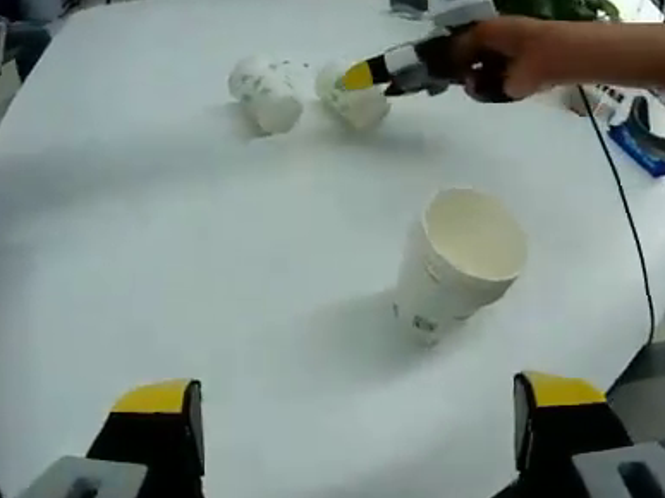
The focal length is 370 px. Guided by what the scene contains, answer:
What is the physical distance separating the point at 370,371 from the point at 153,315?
0.170 m

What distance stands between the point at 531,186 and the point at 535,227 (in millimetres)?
83

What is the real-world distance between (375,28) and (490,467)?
86.2cm

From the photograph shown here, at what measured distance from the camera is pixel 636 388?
269mm

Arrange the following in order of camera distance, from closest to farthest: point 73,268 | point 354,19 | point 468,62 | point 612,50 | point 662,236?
point 612,50
point 73,268
point 468,62
point 662,236
point 354,19

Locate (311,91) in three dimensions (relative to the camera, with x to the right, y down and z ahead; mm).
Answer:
(-32, -225, 489)

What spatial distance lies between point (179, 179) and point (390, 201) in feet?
0.723

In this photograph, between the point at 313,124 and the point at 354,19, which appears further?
the point at 354,19

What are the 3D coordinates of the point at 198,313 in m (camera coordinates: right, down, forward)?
(-0.103, 0.051, 0.265)

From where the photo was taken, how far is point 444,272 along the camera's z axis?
0.643 ft

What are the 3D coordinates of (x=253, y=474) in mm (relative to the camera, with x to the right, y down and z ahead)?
(-53, 149, 201)

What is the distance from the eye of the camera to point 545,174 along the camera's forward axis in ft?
1.502

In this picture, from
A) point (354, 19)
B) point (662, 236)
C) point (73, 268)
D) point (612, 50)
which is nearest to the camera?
point (612, 50)

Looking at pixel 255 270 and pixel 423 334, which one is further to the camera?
pixel 255 270

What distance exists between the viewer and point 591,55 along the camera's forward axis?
21.2 cm

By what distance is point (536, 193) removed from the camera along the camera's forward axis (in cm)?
42.3

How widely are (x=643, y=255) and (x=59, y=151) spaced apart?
31.53 inches

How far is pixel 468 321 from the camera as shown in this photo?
294mm

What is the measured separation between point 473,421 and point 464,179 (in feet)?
0.925

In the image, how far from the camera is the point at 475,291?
19.3 centimetres

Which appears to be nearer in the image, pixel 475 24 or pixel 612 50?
pixel 612 50

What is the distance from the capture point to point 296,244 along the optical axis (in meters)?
0.318

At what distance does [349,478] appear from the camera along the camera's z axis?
208 mm
